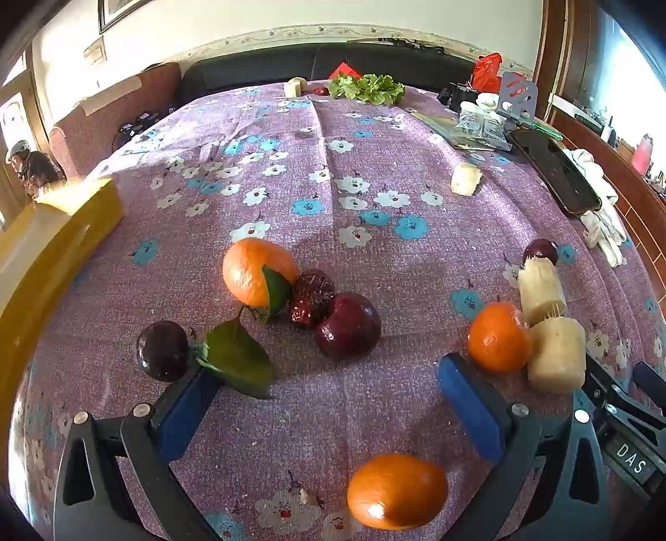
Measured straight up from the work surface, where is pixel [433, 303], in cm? 0.0 cm
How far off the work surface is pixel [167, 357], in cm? 1.6 cm
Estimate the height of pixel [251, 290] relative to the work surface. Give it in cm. 2.4 cm
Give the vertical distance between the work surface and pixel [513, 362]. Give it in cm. 2.1 cm
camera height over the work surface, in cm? 11.1 cm
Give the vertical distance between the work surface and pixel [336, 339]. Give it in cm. 1.9 cm
